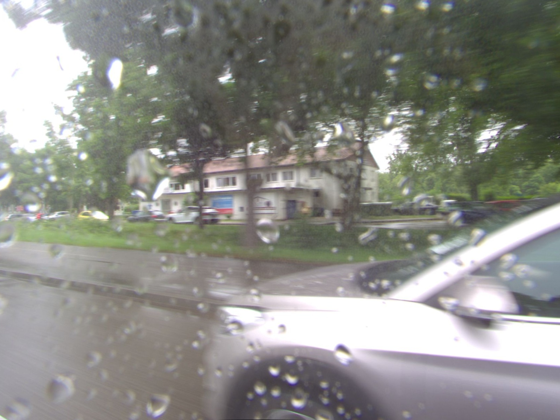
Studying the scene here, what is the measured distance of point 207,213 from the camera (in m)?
25.3

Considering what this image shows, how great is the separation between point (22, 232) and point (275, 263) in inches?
640

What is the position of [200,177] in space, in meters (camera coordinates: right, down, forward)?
(-4.93, -1.90, 20.95)

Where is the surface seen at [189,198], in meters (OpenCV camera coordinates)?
(-9.88, -1.17, 36.75)

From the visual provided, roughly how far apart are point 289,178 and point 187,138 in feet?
104

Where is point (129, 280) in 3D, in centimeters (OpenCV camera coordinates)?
(-309, 140, 685)

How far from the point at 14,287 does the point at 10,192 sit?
3875cm

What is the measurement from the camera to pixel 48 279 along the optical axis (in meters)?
7.74

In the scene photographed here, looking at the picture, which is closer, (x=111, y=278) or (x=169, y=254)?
(x=111, y=278)

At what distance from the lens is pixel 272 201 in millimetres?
34651

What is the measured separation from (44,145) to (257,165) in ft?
78.2

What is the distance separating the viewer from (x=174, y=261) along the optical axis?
30.1ft

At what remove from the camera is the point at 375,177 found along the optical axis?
1917 inches

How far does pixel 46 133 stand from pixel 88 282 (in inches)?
487

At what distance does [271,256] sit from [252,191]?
1.98 metres

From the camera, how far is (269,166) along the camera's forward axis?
9.54m

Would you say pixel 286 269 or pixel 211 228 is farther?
pixel 211 228

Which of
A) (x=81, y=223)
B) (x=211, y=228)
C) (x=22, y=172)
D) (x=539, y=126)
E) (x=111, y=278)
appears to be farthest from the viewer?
(x=22, y=172)

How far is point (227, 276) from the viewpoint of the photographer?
7.08 metres

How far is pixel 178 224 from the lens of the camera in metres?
24.1

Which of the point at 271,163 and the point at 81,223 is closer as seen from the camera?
the point at 271,163

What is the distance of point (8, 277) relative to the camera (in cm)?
829

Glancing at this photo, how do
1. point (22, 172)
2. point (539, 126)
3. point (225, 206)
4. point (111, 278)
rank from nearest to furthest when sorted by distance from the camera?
1. point (111, 278)
2. point (539, 126)
3. point (22, 172)
4. point (225, 206)
